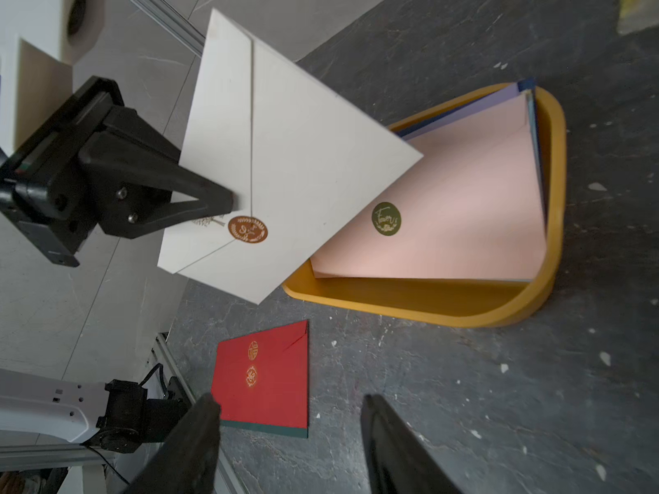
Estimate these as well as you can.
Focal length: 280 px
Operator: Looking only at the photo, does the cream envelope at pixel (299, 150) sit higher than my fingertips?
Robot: Yes.
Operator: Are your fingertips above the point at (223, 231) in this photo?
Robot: No.
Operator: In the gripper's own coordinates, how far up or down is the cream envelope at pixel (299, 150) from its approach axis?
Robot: 2.6 inches up.
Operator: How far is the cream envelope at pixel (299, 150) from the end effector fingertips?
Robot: Roughly 4.4 inches.
